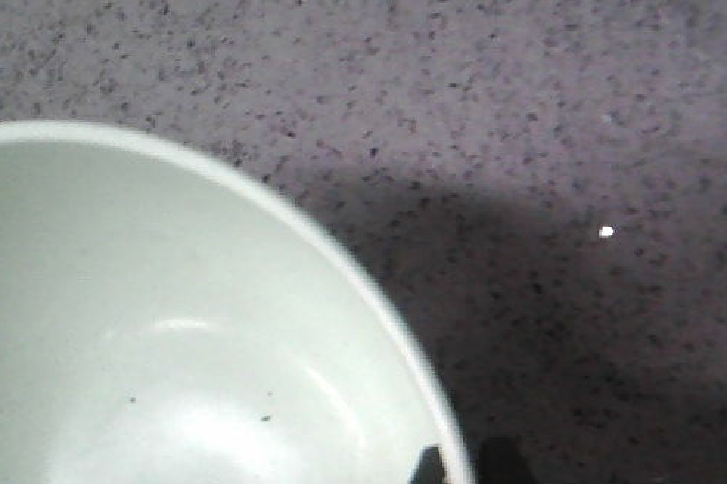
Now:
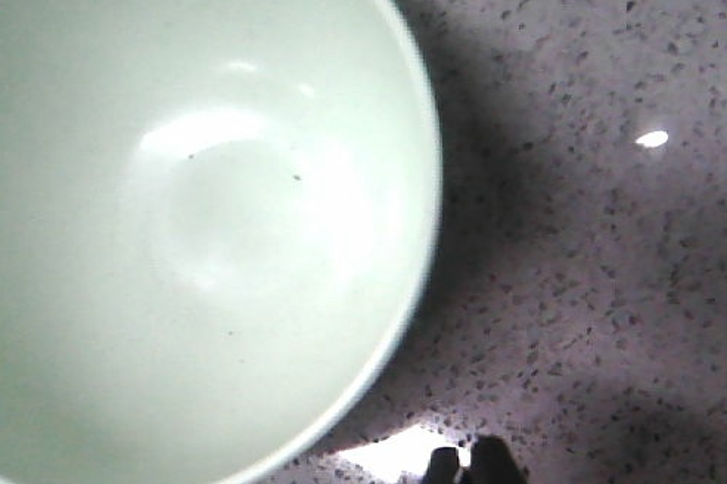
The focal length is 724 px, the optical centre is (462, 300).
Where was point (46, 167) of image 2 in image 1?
out of view
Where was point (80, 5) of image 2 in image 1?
out of view
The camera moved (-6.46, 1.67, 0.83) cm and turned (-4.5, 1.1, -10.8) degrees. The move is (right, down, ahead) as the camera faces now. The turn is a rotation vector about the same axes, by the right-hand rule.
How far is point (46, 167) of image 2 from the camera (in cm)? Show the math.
Match in image 1: out of view, so can't triangulate
Depth: about 19.2 cm
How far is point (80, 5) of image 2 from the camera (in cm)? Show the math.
Match in image 1: out of view, so can't triangulate
Depth: about 17.5 cm
